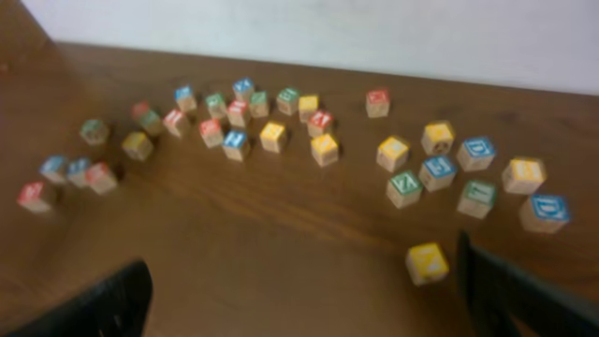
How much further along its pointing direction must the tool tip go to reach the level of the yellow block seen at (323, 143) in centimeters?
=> 34.2
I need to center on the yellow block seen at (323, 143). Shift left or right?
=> right
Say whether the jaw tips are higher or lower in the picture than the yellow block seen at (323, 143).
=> lower
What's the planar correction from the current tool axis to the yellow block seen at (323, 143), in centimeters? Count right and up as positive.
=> (3.6, -8.0)
